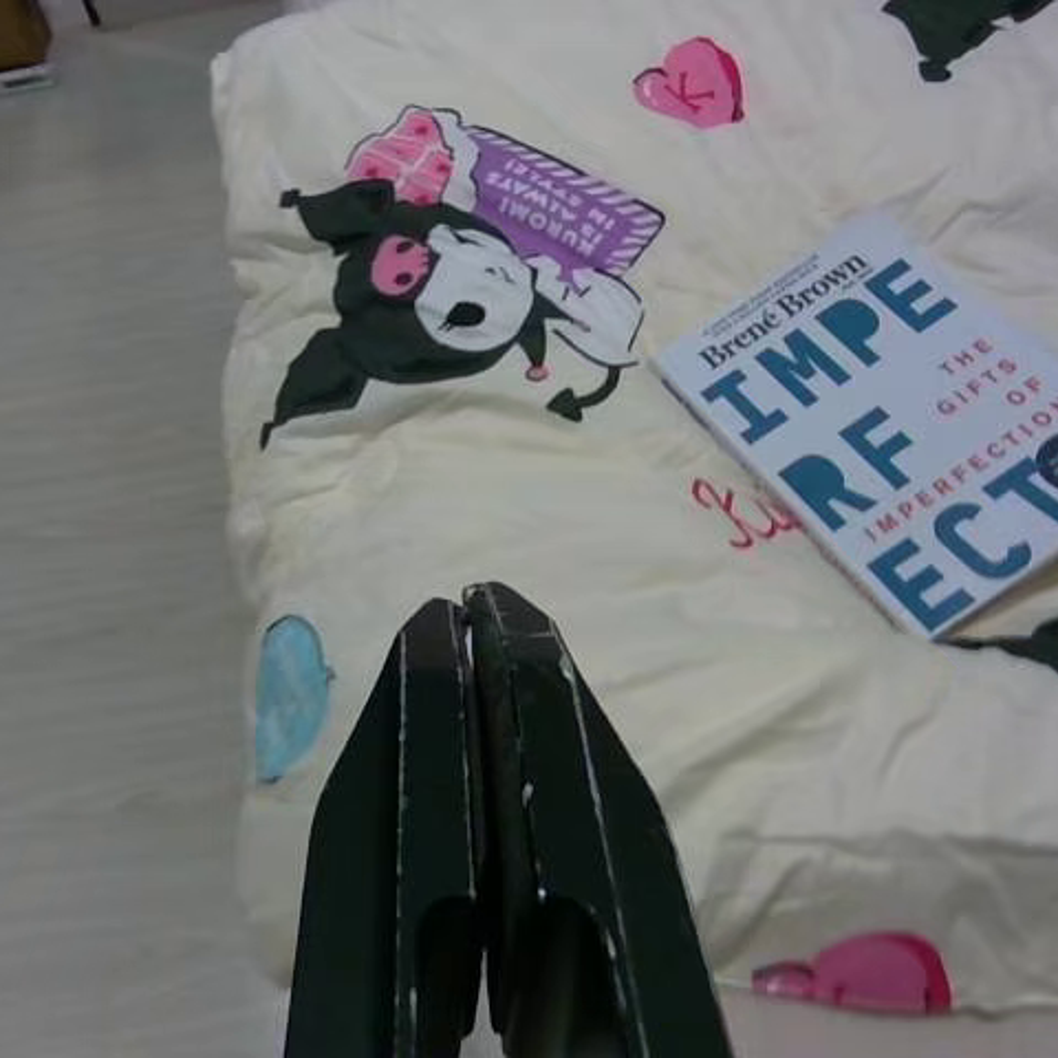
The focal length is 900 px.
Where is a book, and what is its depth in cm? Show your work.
Location: (900, 422)
Opposite edges: (778, 276), (1054, 558)
Size in the image = √((1054 − 778)² + (558 − 276)²) = 395 px
True size ≈ 19.6 cm
Depth = focal length × true size / size in the image = 900 × 19.6 / 395 = 44.7 cm
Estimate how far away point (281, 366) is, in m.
0.536
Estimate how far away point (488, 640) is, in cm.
9.1
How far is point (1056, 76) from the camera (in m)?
0.570
